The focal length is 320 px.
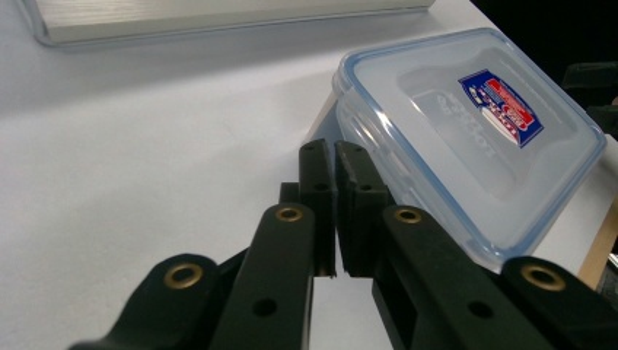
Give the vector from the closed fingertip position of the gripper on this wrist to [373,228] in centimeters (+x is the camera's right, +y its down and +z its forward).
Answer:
(1.2, 1.9, -2.4)

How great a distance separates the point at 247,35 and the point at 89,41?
10.1 centimetres

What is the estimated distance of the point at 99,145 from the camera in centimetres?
15.8

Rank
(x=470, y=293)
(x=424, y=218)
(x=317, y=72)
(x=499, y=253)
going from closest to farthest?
(x=470, y=293), (x=424, y=218), (x=499, y=253), (x=317, y=72)

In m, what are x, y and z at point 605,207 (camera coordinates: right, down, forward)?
(0.300, 0.033, 0.318)

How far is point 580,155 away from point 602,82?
207 millimetres

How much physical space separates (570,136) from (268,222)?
0.22m

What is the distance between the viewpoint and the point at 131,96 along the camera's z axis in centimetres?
17.7

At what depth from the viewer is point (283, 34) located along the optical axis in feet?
0.83

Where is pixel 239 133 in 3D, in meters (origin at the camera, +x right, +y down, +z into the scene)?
(-0.042, -0.025, 0.191)

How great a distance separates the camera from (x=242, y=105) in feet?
0.66

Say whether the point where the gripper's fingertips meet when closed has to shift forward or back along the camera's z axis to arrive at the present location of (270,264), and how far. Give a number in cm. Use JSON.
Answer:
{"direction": "back", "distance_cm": 4.5}

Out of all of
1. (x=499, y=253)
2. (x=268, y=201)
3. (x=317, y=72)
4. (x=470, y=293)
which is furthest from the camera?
(x=317, y=72)

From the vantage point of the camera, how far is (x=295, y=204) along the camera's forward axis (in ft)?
0.27

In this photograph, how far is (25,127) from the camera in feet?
0.49

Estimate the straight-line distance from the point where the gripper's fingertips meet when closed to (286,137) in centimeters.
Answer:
9.9

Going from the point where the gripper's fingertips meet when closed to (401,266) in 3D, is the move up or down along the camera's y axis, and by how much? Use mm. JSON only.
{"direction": "down", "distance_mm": 24}

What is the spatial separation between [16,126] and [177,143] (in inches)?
2.76

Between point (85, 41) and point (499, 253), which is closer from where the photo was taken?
point (499, 253)

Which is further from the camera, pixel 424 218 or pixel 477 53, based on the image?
pixel 477 53

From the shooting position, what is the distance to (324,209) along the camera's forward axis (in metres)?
0.09

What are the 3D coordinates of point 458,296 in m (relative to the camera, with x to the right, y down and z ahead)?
(0.025, 0.021, 0.053)

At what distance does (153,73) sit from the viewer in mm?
189

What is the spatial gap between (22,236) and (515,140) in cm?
24.1

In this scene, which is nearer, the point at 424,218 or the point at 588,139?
the point at 424,218

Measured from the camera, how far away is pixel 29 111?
0.501ft

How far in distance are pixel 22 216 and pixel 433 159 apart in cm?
18.0
